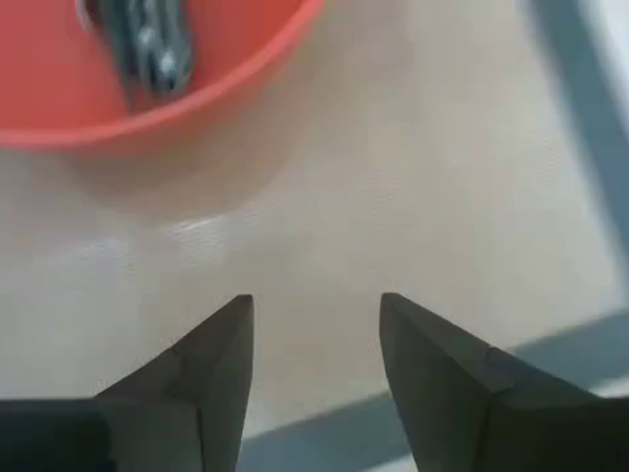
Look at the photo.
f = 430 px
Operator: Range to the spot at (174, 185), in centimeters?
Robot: Its depth is about 16.0 centimeters.
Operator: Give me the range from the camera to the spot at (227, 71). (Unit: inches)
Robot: 6.3 inches, roughly.
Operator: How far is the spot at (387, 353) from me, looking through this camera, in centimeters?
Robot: I'd estimate 10.1 centimeters.
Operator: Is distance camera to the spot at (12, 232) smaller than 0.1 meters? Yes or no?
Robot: no
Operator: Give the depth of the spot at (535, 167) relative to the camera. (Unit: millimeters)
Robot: Roughly 181 millimeters from the viewpoint.
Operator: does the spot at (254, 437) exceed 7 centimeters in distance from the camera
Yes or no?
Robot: yes
